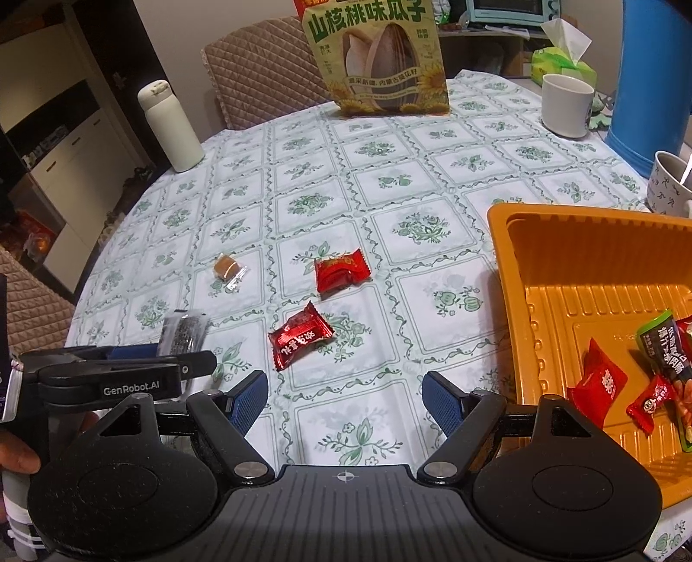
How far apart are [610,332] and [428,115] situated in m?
0.414

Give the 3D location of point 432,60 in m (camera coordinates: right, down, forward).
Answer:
(0.128, -0.348, 0.365)

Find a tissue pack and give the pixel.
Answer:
[562,56]

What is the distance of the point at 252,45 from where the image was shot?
0.833m

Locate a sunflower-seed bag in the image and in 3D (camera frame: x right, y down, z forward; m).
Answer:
(380, 61), at (0.053, -0.350, 0.381)

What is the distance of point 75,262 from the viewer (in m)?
1.614

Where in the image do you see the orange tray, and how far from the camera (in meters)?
[605, 276], 0.211 meters

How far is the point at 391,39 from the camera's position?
1.136ft

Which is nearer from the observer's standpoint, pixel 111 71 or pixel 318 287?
pixel 318 287

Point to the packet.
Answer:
(183, 332)

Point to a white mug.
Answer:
[567, 103]

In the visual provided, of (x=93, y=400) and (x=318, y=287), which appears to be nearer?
(x=93, y=400)

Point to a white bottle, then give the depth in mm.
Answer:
(170, 129), 456 mm

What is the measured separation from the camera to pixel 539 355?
7.95 inches

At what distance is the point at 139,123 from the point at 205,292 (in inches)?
123.15

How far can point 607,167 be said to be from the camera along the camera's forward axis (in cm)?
29.9

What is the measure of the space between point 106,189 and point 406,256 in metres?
2.793

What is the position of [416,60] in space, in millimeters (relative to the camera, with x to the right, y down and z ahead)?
(105, -349, 371)

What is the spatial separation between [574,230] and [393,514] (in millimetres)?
239

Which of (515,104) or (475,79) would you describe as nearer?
(515,104)

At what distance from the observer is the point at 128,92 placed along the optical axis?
200.5 centimetres

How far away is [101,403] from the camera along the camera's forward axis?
13.2 centimetres

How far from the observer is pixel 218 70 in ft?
2.838
